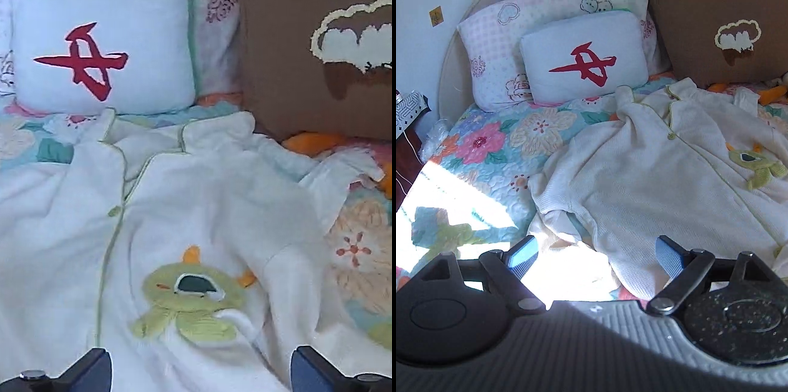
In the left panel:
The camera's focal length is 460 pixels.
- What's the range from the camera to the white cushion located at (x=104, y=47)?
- approximately 68.7 cm
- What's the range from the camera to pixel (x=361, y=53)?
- approximately 53.0 cm
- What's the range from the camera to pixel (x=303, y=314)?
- approximately 37.7 cm
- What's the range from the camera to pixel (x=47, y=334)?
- approximately 41.2 cm
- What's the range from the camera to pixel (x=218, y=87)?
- approximately 75.2 cm
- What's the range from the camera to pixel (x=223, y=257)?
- approximately 47.1 cm
